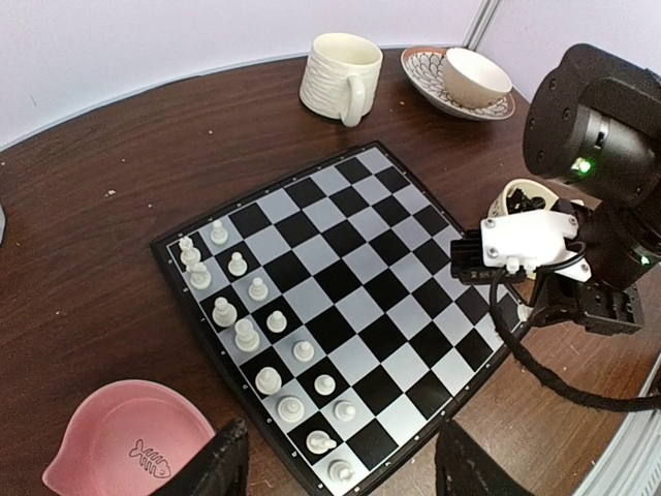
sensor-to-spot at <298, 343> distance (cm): 26.5
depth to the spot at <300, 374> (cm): 25.9
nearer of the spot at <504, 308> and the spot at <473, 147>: spot at <504, 308>
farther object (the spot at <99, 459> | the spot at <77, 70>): spot at <77, 70>
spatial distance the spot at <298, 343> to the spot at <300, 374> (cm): 2.4
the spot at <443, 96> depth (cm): 50.2
